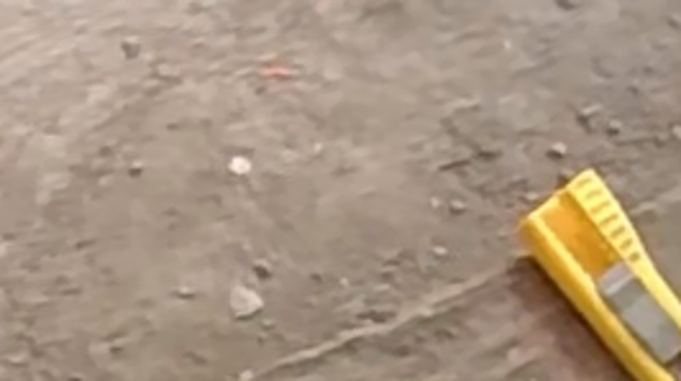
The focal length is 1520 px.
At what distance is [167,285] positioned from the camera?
56.9 centimetres

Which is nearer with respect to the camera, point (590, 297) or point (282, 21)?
point (590, 297)

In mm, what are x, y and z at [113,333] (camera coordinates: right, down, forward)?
(-84, 53, 561)

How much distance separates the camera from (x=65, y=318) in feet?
1.840

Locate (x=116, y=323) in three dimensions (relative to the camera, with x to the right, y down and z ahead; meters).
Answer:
(-0.083, 0.049, 0.562)

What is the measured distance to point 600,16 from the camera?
24.64 inches

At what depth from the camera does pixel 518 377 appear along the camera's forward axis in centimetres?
54.1

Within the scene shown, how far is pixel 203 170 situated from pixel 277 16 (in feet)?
0.238

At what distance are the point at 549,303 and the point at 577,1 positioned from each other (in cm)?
14.3

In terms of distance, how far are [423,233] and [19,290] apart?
0.154 m

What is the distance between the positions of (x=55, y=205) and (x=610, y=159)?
0.715ft

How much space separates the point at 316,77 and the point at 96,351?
0.457ft

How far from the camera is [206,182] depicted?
1.923 ft

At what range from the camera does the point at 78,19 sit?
1.960 ft

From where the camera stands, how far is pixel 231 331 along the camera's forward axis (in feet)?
1.858

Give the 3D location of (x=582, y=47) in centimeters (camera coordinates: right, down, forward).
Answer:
(9.8, -5.8, 62.3)

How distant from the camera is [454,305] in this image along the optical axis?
0.545 meters

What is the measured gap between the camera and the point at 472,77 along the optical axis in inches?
24.07

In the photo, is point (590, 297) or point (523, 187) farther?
point (523, 187)

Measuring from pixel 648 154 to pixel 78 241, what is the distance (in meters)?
0.227
